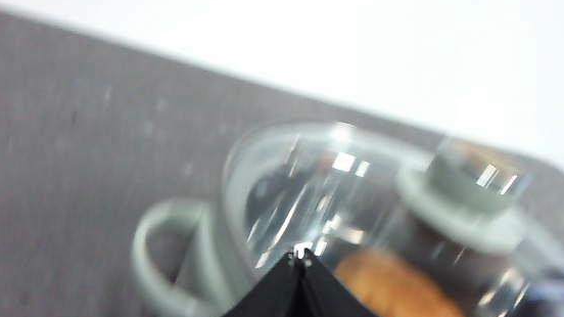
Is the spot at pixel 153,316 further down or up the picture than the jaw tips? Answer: down
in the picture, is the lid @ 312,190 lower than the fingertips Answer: no
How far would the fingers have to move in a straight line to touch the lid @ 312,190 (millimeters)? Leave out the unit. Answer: 196
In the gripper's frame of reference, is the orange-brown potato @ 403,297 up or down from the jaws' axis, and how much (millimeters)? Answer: 108 down
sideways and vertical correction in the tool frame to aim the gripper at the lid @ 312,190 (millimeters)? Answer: 9 right and 58 down
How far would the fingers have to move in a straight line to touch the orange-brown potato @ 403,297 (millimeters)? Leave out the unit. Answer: 184
